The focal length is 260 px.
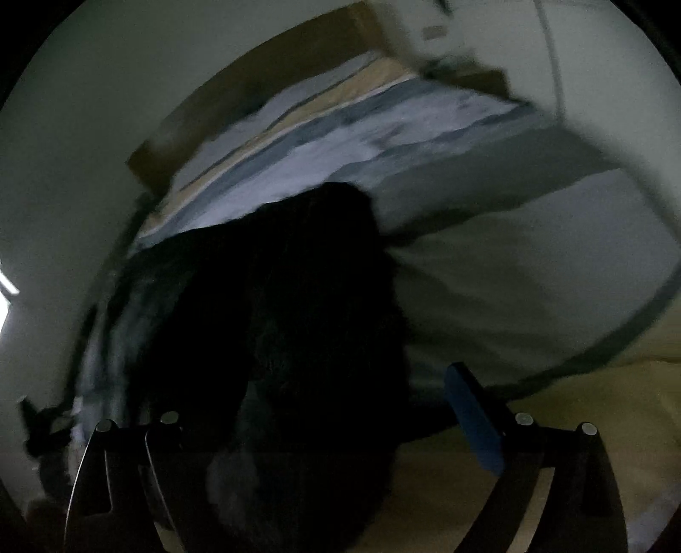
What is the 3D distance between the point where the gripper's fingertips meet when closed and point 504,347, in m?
0.127

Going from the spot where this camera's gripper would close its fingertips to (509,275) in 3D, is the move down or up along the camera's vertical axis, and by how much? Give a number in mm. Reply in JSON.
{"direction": "up", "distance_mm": 49}

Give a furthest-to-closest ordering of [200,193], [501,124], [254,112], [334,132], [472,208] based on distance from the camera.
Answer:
[254,112]
[200,193]
[334,132]
[501,124]
[472,208]

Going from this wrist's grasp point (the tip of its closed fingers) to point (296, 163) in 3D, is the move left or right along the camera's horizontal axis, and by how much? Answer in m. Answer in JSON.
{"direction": "left", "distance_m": 0.128}

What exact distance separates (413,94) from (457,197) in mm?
626

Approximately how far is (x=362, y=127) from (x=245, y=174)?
1.396 ft

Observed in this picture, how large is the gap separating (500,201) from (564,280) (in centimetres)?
12.3

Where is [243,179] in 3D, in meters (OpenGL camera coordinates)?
(-0.331, 0.353, -0.743)

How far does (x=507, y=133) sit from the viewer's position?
0.327 metres

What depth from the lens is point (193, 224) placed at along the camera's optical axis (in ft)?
2.360

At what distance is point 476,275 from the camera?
0.219 meters

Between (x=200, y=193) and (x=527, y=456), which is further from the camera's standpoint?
(x=200, y=193)

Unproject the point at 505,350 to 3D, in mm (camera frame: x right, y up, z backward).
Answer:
(120, -46, -171)

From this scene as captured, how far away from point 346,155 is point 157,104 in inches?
64.80

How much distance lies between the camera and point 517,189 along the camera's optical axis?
0.255m

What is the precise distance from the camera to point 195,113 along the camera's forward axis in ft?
3.807

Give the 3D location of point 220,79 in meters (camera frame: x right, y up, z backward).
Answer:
(-0.752, 1.249, -1.048)

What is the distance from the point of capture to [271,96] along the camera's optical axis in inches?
46.61

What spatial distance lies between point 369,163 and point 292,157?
334 mm

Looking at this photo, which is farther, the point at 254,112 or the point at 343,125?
the point at 254,112

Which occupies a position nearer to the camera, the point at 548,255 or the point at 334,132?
the point at 548,255

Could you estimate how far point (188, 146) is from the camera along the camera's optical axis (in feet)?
4.276

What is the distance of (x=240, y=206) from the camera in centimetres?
59.6

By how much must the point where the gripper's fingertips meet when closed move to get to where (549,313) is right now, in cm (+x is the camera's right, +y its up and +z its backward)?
(16.5, 1.7, -3.9)

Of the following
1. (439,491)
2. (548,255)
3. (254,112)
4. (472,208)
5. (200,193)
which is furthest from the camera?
(254,112)

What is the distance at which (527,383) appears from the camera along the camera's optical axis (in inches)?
5.82

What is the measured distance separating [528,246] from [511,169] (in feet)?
0.476
